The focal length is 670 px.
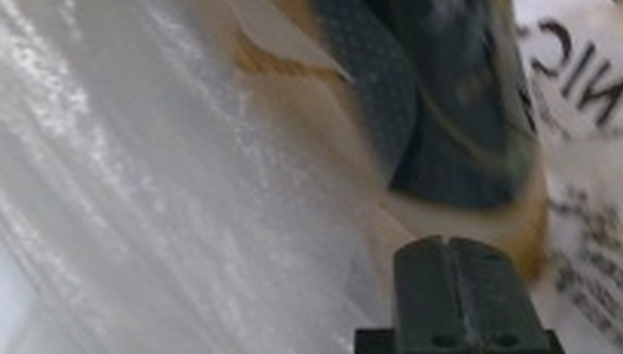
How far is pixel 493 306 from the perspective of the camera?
0.280ft

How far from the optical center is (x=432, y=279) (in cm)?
9.5

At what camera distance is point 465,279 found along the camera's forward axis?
94 mm

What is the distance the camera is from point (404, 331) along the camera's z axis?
3.20 inches

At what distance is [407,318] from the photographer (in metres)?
0.084

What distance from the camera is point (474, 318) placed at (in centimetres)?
8.3

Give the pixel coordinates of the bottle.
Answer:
(435, 71)
